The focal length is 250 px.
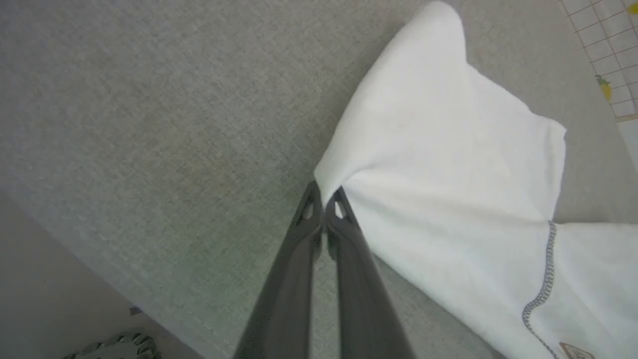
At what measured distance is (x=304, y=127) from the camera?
5.19 inches

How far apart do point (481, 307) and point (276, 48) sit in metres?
0.221

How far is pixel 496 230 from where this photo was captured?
174 millimetres

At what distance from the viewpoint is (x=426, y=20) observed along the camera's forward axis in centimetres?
15.8

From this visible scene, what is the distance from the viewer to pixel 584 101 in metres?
0.244

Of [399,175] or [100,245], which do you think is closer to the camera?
[100,245]

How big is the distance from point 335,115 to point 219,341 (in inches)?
5.13

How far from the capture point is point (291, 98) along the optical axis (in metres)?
0.131

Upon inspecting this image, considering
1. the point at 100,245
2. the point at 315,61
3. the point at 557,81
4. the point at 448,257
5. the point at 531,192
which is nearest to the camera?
the point at 100,245

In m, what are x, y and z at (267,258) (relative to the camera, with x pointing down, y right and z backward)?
(0.045, -0.026, -0.123)

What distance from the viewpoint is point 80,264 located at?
10.3 centimetres

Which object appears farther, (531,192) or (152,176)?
(531,192)

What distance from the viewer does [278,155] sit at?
12.7 centimetres

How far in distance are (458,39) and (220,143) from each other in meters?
0.174

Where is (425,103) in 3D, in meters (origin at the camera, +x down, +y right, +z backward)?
(-0.043, 0.069, -0.158)

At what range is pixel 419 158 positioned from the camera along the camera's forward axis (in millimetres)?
155

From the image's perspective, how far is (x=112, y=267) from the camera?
10.4 centimetres

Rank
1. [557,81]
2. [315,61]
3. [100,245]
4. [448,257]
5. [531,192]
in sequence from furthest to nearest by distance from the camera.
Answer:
[557,81]
[531,192]
[448,257]
[315,61]
[100,245]

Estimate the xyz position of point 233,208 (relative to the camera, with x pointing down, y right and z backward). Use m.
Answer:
(0.019, -0.042, -0.120)

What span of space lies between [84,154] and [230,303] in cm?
9.6

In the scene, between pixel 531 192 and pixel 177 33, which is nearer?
pixel 177 33

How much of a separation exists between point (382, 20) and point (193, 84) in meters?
0.123

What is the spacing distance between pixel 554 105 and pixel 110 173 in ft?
1.081
